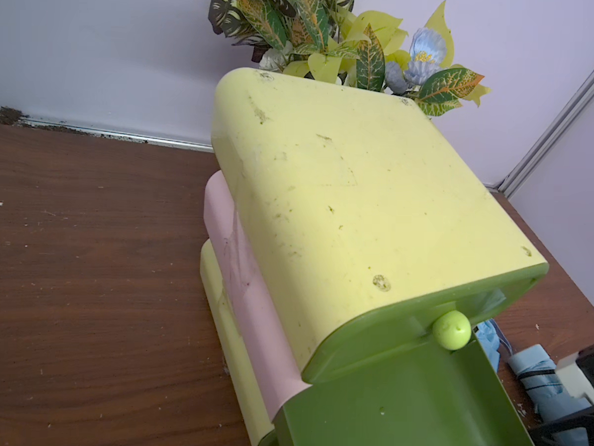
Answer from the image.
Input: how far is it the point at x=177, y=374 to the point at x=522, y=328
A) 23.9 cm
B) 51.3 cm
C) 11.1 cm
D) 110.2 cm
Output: B) 51.3 cm
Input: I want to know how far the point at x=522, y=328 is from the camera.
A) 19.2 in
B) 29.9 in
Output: A) 19.2 in
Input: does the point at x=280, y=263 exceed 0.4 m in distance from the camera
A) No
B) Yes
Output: A) No
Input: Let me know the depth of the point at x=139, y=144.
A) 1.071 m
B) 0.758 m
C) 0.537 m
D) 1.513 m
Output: C) 0.537 m
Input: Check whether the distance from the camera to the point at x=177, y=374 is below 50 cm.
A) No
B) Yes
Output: B) Yes
